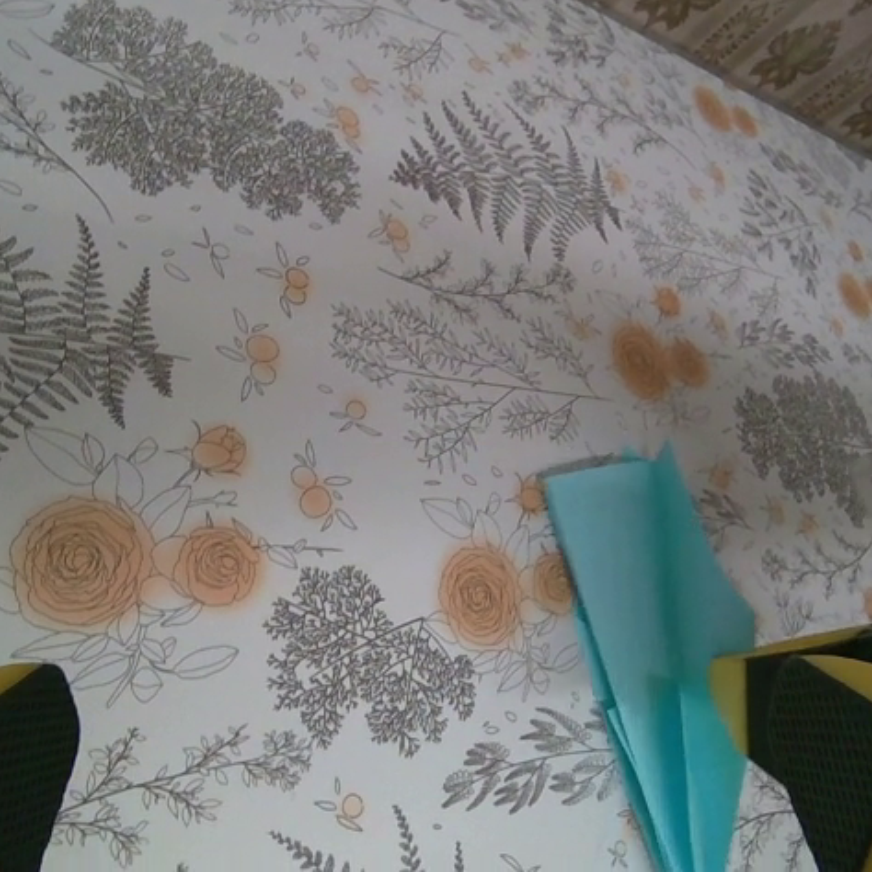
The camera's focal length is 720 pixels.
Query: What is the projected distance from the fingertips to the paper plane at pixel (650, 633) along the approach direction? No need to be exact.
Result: Approximately 18 cm.
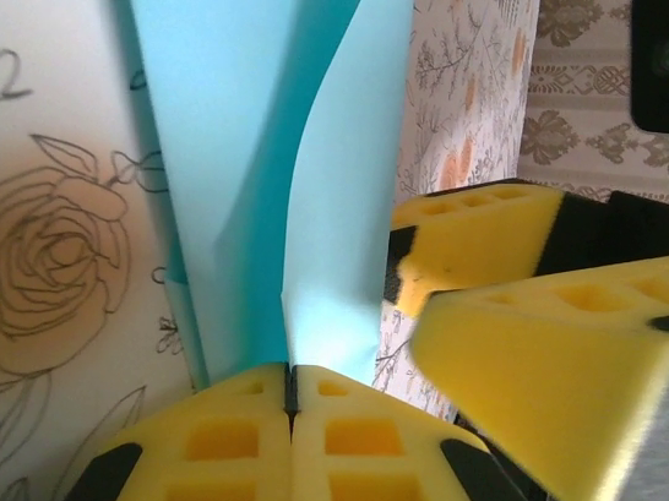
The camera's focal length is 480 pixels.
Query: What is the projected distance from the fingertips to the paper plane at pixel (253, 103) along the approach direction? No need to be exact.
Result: Approximately 1 cm.
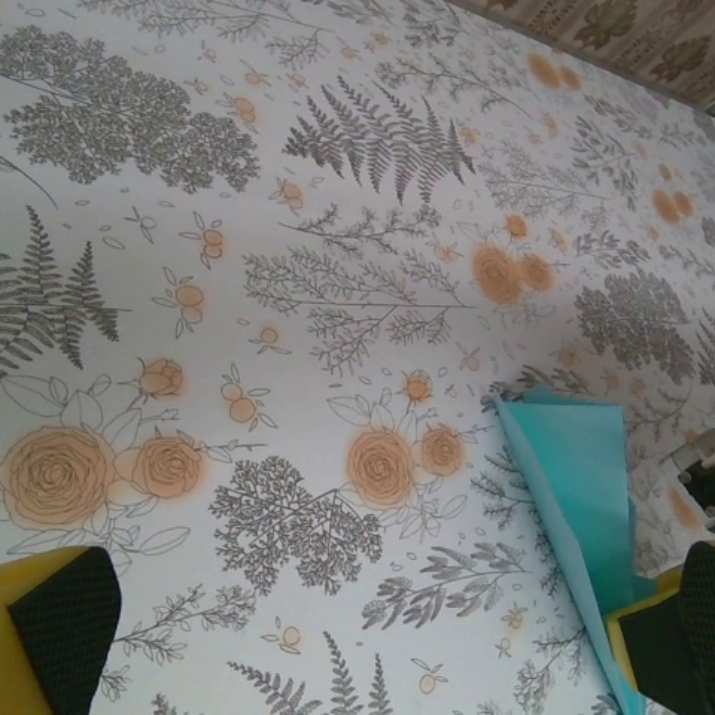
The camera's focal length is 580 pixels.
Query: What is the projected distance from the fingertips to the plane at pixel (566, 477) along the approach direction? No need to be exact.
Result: Approximately 20 cm.
